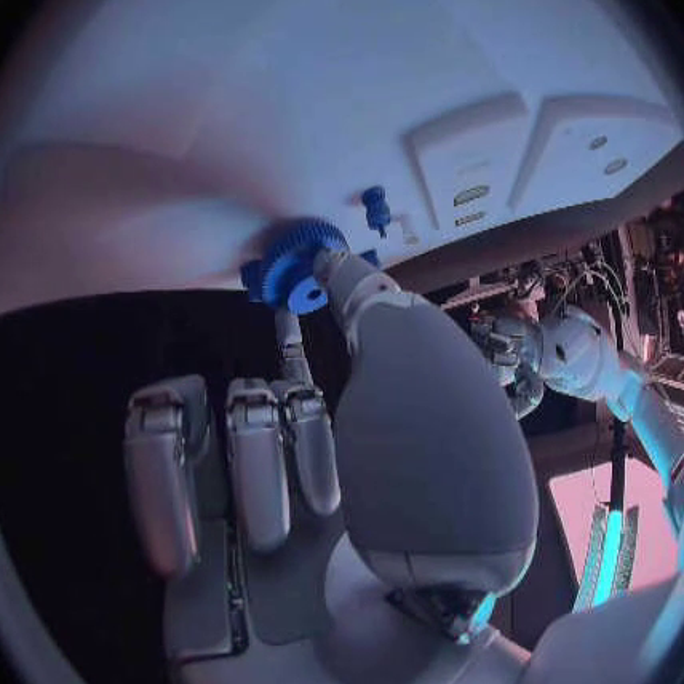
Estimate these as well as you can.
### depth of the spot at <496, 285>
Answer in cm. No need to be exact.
It's 122 centimetres away.

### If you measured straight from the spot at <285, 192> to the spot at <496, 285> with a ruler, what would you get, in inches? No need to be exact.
Around 62 inches, point to point.

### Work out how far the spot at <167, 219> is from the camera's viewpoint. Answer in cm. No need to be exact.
Somewhere near 7 centimetres.

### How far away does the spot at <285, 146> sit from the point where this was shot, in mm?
I'd estimate 64 millimetres.

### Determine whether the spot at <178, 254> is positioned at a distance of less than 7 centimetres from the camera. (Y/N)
N

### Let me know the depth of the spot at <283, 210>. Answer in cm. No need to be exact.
About 10 centimetres from the camera.

